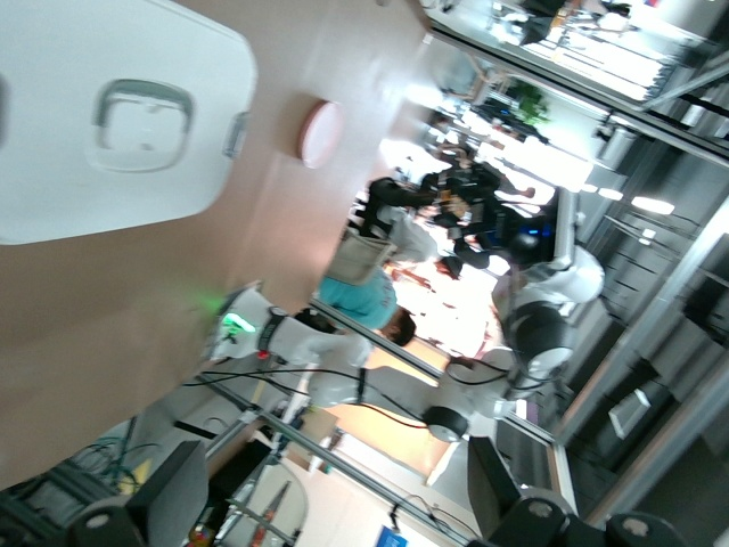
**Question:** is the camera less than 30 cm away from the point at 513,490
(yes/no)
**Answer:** yes

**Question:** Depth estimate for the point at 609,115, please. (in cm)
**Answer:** 143.6 cm

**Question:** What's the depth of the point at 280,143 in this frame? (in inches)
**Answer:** 40.2 in

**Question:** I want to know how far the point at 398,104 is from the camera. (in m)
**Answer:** 1.681 m

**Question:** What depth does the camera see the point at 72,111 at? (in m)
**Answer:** 0.367 m

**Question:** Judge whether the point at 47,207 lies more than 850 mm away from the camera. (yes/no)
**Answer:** no

